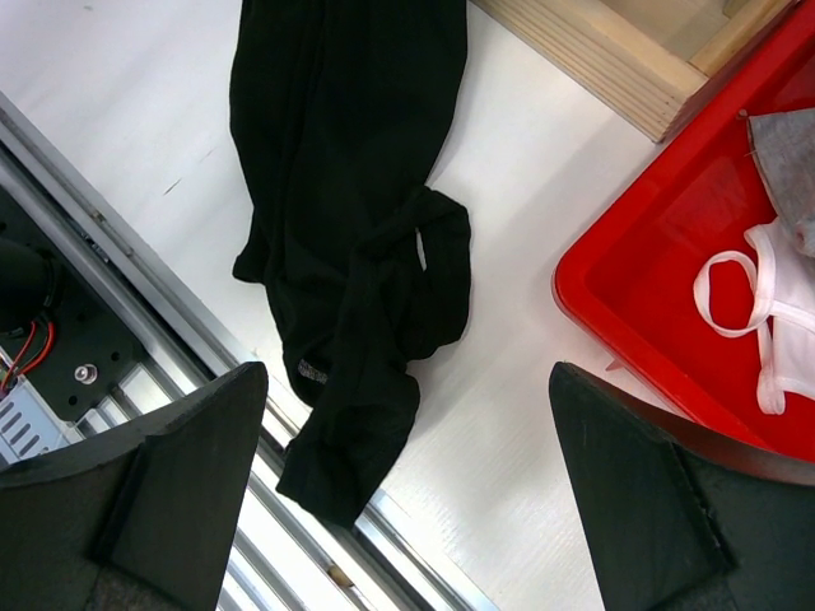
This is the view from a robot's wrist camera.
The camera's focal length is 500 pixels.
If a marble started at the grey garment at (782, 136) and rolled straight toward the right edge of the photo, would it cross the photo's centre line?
No.

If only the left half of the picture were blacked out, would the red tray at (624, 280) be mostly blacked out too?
No.

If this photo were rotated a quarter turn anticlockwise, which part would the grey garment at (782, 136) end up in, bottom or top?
Top.

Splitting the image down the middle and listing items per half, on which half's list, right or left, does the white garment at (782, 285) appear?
Right.

